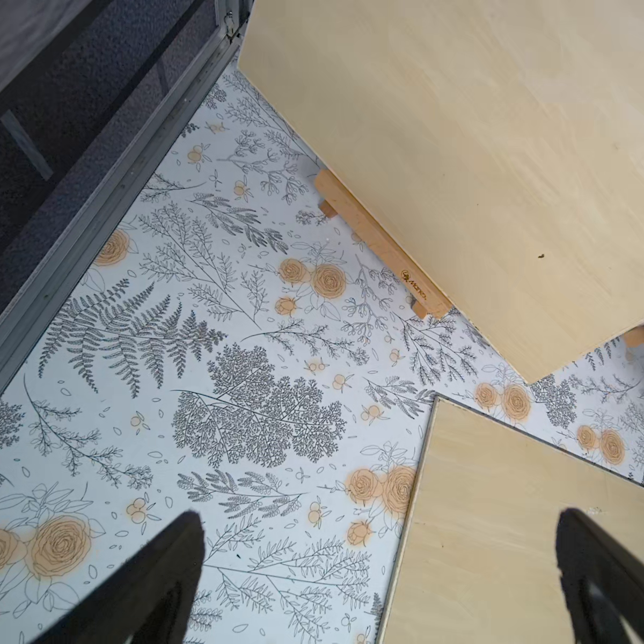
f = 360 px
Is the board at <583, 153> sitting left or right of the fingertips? Right.
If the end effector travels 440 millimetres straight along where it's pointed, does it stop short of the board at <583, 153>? No.
